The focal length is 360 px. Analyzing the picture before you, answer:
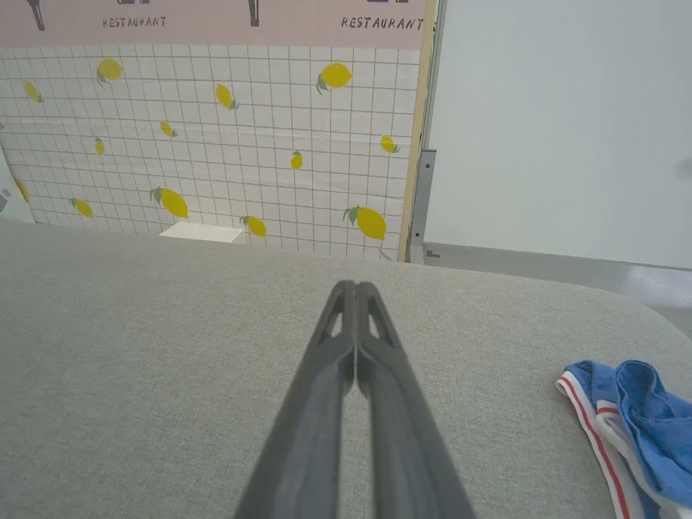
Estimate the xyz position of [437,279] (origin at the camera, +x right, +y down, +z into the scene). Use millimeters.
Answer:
(114, 25, 442)

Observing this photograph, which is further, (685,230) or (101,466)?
(685,230)

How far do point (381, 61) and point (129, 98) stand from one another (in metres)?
0.676

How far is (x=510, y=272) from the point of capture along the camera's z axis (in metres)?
1.181

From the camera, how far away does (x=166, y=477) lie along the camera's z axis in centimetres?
21.6

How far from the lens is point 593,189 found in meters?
1.020

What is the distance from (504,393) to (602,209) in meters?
1.019

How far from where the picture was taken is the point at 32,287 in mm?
382

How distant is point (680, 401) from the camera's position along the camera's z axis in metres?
0.235

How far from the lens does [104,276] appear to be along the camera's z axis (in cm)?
40.5

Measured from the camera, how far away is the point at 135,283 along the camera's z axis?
1.296ft

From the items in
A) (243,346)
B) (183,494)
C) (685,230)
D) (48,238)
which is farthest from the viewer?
(685,230)

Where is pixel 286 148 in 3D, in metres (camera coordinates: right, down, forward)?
(-0.154, -0.289, 0.930)

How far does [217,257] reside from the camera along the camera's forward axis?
1.522 ft

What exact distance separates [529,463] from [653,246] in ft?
3.848

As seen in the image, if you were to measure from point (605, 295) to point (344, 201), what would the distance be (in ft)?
2.145

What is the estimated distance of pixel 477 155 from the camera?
40.61 inches

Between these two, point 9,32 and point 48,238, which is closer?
point 48,238

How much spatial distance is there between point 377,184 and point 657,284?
993mm

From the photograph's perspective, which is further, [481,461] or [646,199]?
[646,199]

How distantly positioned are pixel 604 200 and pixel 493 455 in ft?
3.515

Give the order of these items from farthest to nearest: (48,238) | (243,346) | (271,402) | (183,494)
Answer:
(48,238)
(243,346)
(271,402)
(183,494)

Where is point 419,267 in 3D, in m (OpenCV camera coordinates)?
(0.097, 0.010, 0.472)
